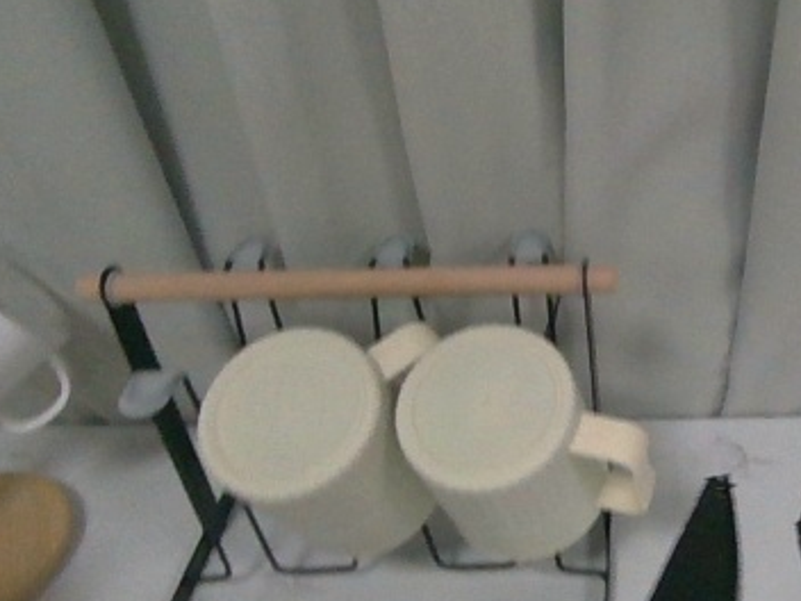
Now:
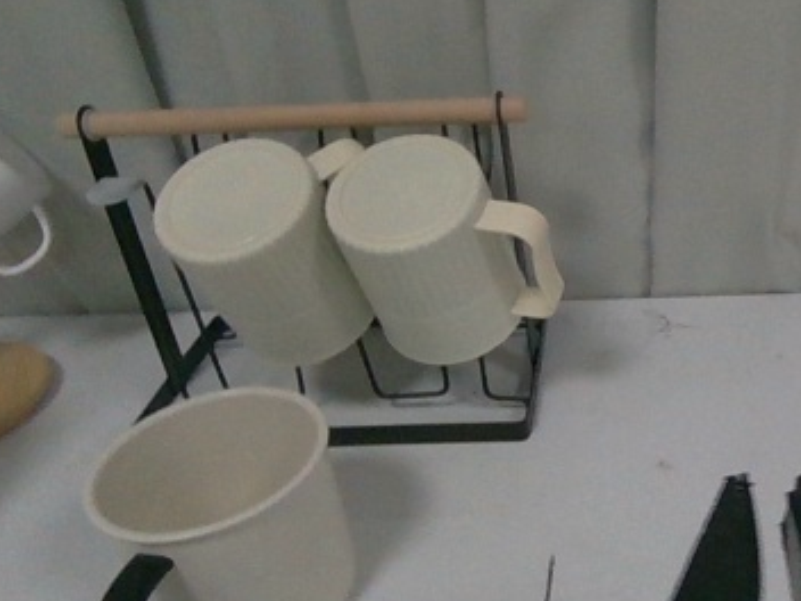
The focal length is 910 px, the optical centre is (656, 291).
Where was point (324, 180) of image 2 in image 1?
[391, 382]
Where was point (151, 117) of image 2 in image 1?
[184, 282]
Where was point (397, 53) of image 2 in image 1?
[460, 193]
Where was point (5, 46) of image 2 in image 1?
[11, 182]
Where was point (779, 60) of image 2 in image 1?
out of view
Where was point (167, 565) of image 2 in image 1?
out of view
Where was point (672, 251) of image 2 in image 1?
[752, 380]
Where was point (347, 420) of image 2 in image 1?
out of view
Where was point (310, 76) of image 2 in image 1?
[360, 213]
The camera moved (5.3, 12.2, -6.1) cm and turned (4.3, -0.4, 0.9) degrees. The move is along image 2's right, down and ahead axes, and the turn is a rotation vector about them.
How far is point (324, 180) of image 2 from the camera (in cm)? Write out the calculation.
In image 1: (391, 382)
Lens distortion: small
Without the rotation = (391, 382) rotated by (-4.3, 0.4, -0.9) degrees = (397, 456)
Disparity in y = 456 − 180 = 276 px
Pixels from centre = 456 − 291 = 165 px
Depth = (focal length × move down − pixels from centre × move ahead) / disparity = (910 × 12.2 − 165 × (-6.1)) / 276 = (11102 − (-1006.5)) / 276 = 12108.5 / 276 = 43.9 cm
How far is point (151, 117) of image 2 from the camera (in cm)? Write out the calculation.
In image 1: (184, 282)
Lens distortion: small
Without the rotation = (184, 282) rotated by (-4.3, 0.4, -0.9) degrees = (191, 358)
Disparity in y = 358 − 117 = 241 px
Pixels from centre = 358 − 291 = 67 px
Depth = (focal length × move down − pixels from centre × move ahead) / disparity = (910 × 12.2 − 67 × (-6.1)) / 241 = (11102 − (-408.7)) / 241 = 11510.7 / 241 = 47.8 cm
